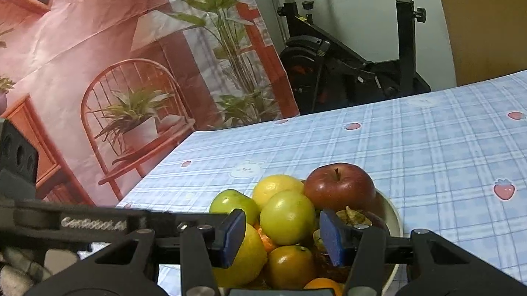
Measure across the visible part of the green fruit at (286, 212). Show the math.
Physical span ≈ 4.6 cm
Edges: (285, 189), (289, 245)
Span in the image = √((289 − 285)² + (245 − 189)²) = 56 px
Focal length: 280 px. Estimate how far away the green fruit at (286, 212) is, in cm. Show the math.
Distance = focal length × physical span / span in the image = 280 × 4.6 / 56 = 23.0 cm
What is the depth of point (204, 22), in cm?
101.3
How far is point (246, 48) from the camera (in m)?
1.152
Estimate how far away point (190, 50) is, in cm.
100.1
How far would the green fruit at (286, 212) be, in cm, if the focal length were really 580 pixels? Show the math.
Distance = focal length × physical span / span in the image = 580 × 4.6 / 56 = 47.6 cm
